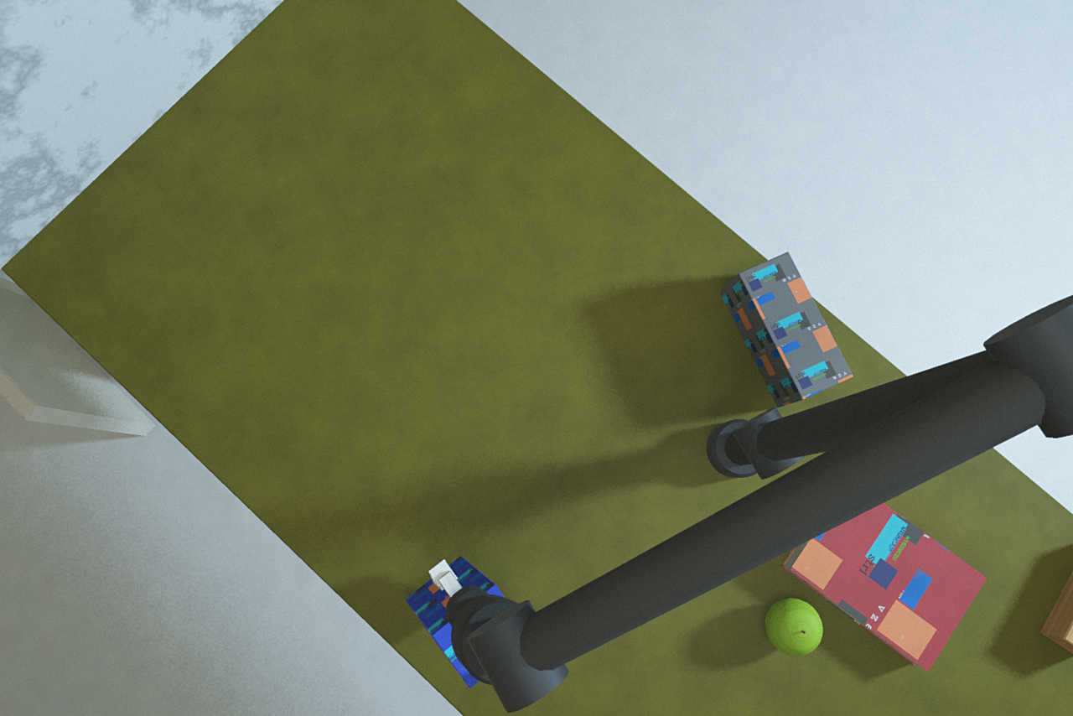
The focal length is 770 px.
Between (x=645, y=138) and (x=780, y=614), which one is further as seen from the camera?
(x=645, y=138)

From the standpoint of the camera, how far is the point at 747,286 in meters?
0.88

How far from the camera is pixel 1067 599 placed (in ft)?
2.93

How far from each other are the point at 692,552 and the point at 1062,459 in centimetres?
175.1

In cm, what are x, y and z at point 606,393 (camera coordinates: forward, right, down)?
(94.6, 8.6, 4.4)

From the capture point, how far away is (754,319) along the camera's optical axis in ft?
2.93

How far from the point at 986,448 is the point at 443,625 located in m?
0.51

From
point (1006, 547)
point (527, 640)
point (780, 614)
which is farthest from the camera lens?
point (1006, 547)

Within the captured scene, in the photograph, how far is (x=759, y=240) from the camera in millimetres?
1883

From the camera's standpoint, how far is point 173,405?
94.0cm

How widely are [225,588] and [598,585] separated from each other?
4.872ft

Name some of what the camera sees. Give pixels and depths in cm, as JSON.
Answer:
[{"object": "book", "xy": [889, 581], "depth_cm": 88.0}]

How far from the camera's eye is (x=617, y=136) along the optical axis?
3.286 ft

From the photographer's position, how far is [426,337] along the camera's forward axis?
0.96 m

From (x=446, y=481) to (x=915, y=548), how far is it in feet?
1.81

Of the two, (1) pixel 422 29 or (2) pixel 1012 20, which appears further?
(2) pixel 1012 20

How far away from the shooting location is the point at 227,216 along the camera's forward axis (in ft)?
3.21

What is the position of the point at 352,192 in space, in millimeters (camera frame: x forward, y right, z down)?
(986, -236, -213)
